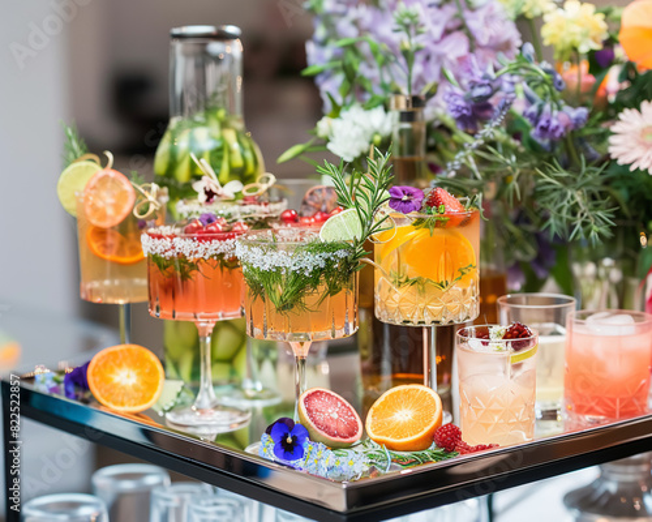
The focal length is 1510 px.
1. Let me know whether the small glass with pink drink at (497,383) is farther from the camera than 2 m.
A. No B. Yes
A.
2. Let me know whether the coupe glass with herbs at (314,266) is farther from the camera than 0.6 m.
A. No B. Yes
B.
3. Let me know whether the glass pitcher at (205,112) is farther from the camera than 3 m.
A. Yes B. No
B.
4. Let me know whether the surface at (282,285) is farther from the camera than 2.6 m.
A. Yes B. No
B.
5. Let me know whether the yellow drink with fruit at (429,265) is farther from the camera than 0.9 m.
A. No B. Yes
B.
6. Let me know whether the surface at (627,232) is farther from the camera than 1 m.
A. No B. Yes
B.
